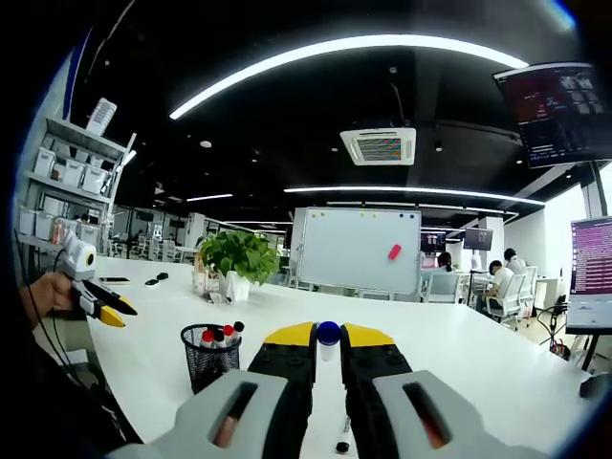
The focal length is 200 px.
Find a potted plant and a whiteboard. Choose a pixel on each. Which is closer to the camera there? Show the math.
Potted plant: pixel (239, 256), depth ~ 74.6 cm
Whiteboard: pixel (359, 249), depth ~ 145.3 cm
Compare the depths: 74.6 < 145.3
Closer to the camera: potted plant
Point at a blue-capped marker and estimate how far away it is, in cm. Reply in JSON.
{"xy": [328, 334], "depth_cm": 10.6}
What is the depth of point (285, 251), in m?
5.253
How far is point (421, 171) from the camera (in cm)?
337.0
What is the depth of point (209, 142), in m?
2.917
